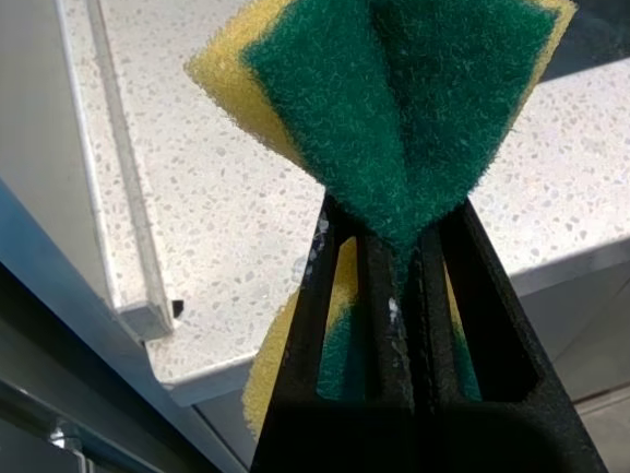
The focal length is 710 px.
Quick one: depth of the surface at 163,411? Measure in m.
0.370 m
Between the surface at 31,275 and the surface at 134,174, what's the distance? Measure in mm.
130 mm
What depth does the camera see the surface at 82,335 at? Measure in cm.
29.1 cm
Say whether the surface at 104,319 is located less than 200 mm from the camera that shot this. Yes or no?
no
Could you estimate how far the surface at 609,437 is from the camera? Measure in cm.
114.5 cm
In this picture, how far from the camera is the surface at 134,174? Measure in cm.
36.2 cm
